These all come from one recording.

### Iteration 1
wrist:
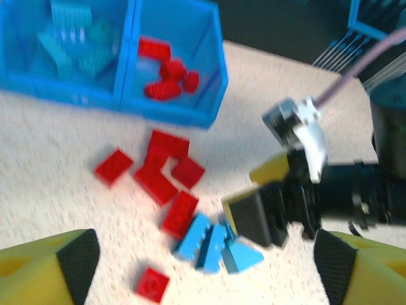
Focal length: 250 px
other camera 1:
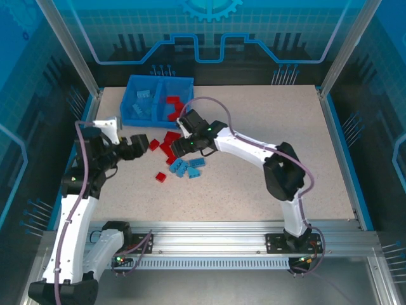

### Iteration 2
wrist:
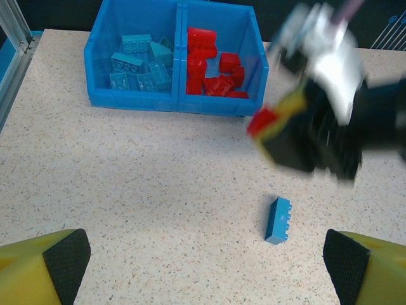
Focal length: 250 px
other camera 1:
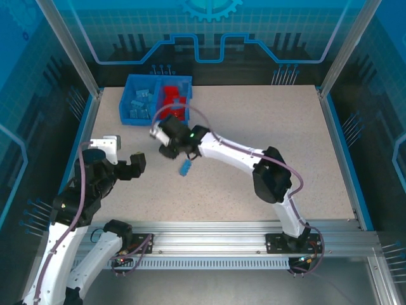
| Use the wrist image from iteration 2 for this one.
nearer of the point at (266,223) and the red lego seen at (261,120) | red lego seen at (261,120) |
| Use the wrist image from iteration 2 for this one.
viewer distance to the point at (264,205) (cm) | 40 |
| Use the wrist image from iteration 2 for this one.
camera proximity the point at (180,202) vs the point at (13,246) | point at (13,246) |
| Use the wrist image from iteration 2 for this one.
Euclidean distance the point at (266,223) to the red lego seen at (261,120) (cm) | 20 |
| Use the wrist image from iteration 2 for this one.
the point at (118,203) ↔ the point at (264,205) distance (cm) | 23 |
